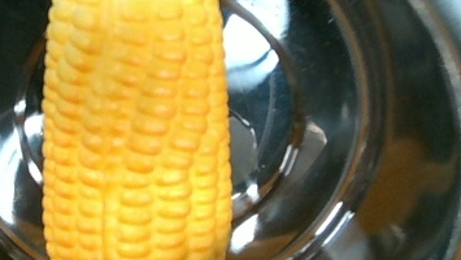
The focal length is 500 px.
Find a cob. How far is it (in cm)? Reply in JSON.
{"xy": [138, 174], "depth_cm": 11.1}
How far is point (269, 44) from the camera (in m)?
0.220
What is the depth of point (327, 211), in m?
0.222
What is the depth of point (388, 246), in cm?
19.2
